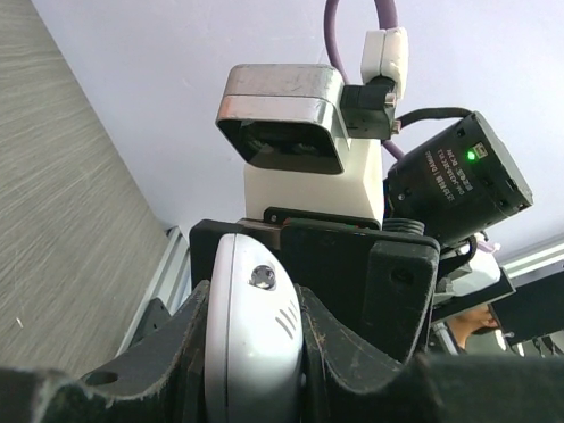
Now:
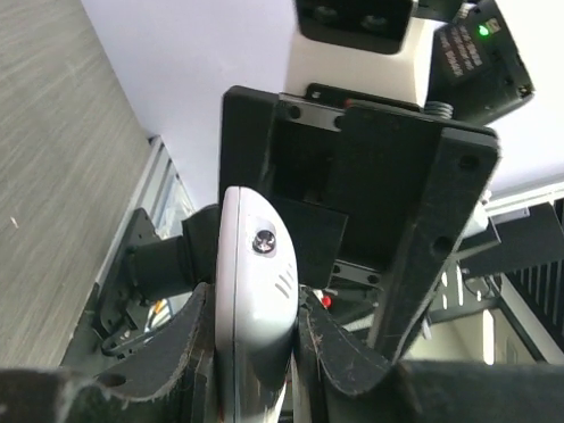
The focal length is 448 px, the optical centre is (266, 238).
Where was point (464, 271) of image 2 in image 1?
[508, 334]
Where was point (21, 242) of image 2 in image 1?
[25, 342]
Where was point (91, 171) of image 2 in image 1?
[103, 266]
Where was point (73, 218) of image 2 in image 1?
[83, 314]
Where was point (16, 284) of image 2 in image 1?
hidden
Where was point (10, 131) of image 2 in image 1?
[19, 236]
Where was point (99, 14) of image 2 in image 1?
[113, 122]
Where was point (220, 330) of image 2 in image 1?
moved
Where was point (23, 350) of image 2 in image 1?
out of view
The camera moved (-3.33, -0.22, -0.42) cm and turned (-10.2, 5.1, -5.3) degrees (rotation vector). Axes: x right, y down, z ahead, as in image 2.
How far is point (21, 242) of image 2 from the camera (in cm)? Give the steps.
Same point in image 1: (25, 342)
Lens distortion: small
Corrected for the turn = (25, 342) rotated by (10.2, -5.1, 5.3) degrees = (-29, 239)
Parallax in x = -29 − 21 = -50 px
Pixels from centre = -29 − 266 = -295 px
Depth = (focal length × move right − pixels from centre × move ahead) ÷ parallax = (448 × (-3.33) − (-295) × (-0.42)) ÷ (-50) = (-1491.84 − 123.9) ÷ (-50) = -1615.74 ÷ (-50) = 32.3 cm
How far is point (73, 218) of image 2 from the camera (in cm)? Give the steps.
Same point in image 1: (83, 314)
Lens distortion: small
Corrected for the turn = (83, 314) rotated by (10.2, -5.1, 5.3) degrees = (34, 216)
Parallax in x = 34 − 73 = -39 px
Pixels from centre = 34 − 266 = -232 px
Depth = (focal length × move right − pixels from centre × move ahead) ÷ parallax = (448 × (-3.33) − (-232) × (-0.42)) ÷ (-39) = (-1491.84 − 97.44) ÷ (-39) = -1589.28 ÷ (-39) = 40.8 cm
